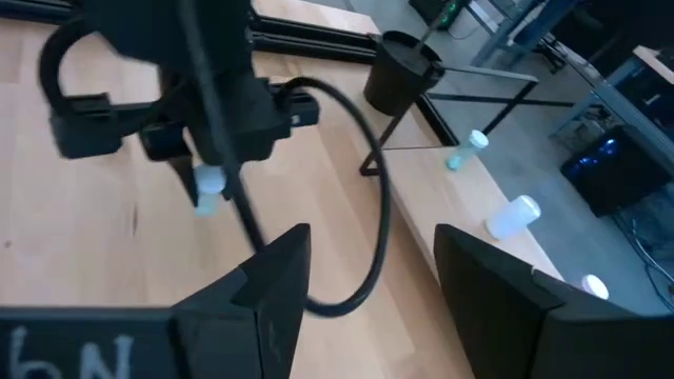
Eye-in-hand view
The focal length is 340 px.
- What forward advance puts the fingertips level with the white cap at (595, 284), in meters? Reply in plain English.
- Along where the gripper points, the separation between its tips and the white cap at (595, 284) is 0.211 m.
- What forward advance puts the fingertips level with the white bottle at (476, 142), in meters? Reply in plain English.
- Along where the gripper points, the separation between its tips and the white bottle at (476, 142) is 0.347 m.
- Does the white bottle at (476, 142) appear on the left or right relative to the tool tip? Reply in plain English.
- Relative to the gripper, the white bottle at (476, 142) is on the right.
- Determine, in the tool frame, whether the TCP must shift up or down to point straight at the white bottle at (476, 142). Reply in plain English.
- For pointing at the white bottle at (476, 142), the required vertical shift in the gripper's frame is down.
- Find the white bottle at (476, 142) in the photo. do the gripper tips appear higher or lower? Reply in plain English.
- In the photo, the gripper tips appear lower than the white bottle at (476, 142).
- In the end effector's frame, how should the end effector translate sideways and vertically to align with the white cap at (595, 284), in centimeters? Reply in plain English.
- The in-plane displacement from the gripper axis to the white cap at (595, 284) amounts to 27.0 cm right and 17.3 cm down.
